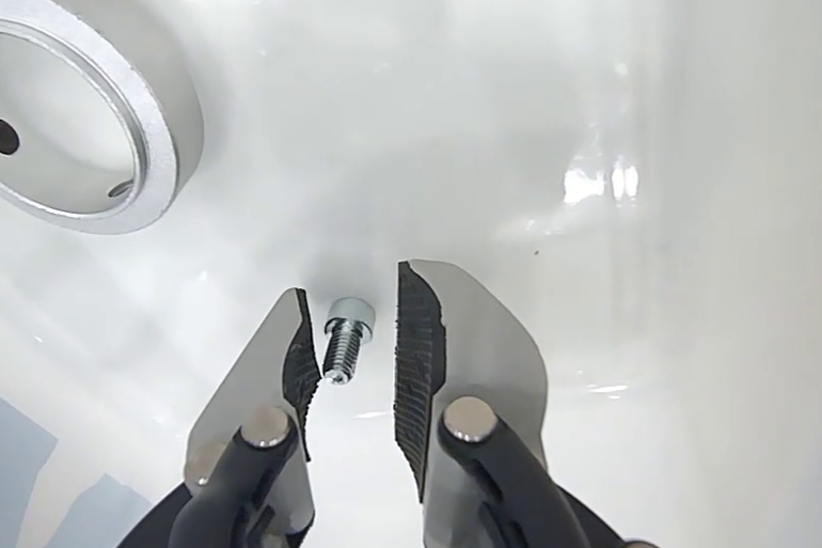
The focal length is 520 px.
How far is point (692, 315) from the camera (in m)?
0.122
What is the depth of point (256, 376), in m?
0.101
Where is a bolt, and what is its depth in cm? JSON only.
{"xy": [342, 346], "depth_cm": 12.6}
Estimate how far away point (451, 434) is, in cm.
8.2
